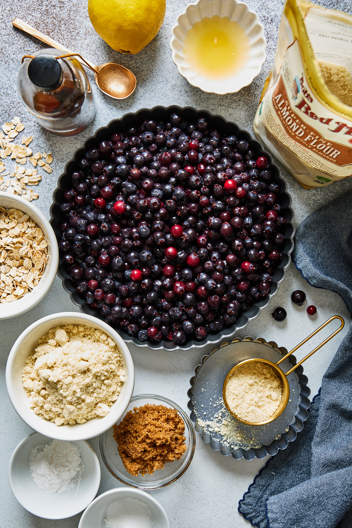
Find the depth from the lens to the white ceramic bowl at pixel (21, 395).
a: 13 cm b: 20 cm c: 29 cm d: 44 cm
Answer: d
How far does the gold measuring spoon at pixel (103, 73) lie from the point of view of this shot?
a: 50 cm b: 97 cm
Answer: a
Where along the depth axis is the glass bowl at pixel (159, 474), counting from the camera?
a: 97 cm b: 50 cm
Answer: b
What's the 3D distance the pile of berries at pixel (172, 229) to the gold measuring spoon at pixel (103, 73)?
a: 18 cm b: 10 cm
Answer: a
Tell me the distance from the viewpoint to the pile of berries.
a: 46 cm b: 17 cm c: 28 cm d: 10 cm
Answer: a
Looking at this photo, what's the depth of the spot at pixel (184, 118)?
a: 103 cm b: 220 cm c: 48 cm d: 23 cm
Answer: c
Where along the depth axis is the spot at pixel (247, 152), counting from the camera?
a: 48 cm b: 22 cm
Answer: a
